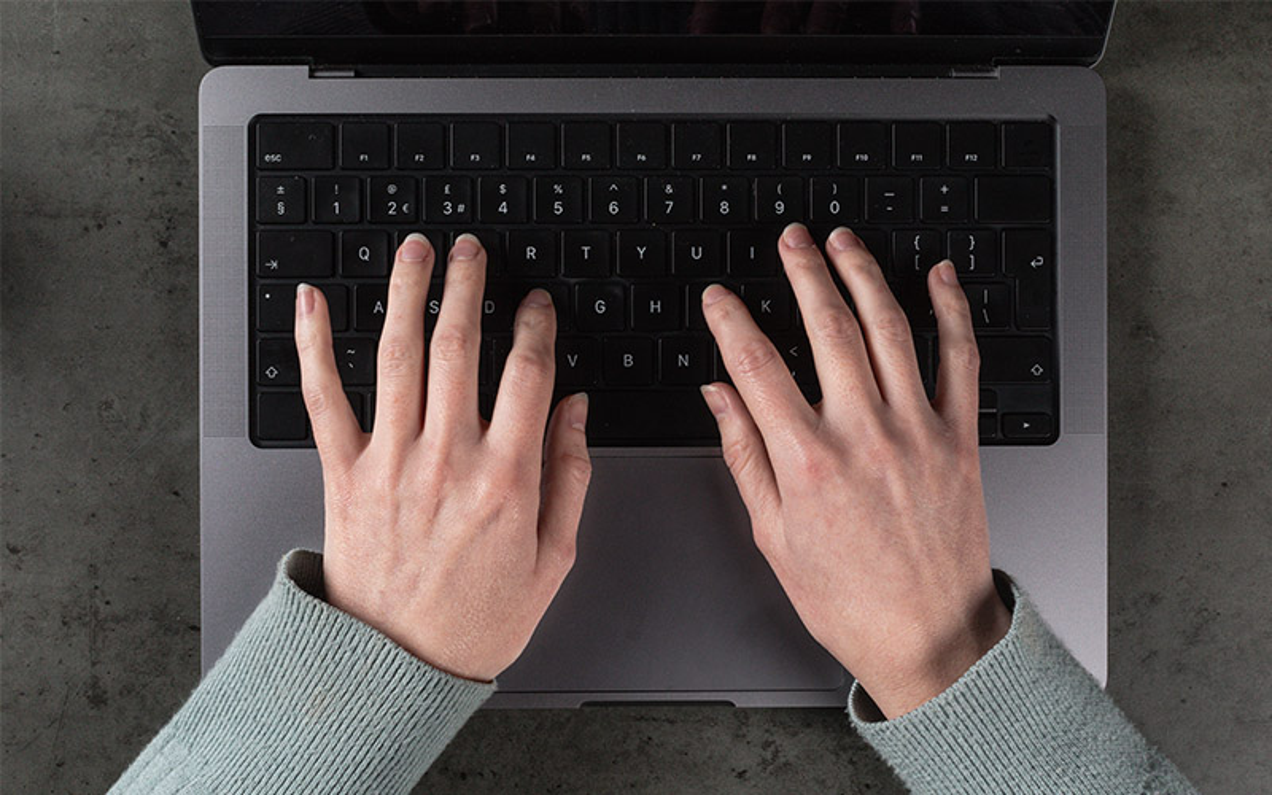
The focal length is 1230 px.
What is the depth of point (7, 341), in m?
0.457
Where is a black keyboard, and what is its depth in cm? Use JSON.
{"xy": [649, 250], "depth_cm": 42.2}
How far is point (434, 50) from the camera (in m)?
0.428
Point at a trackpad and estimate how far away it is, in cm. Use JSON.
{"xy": [668, 595], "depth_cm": 42.7}
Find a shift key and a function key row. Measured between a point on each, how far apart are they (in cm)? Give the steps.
Shift key: at (1016, 360), depth ≈ 42.4 cm
Function key row: at (651, 147), depth ≈ 42.3 cm
Difference across the image ≈ 14.6 cm
Depth difference = 42.4 − 42.3 = 0.1 cm
Total distance = √(difference across the image² + depth difference²) = √(14.6² + 0.1²) = 14.6 cm
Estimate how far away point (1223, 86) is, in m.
0.461
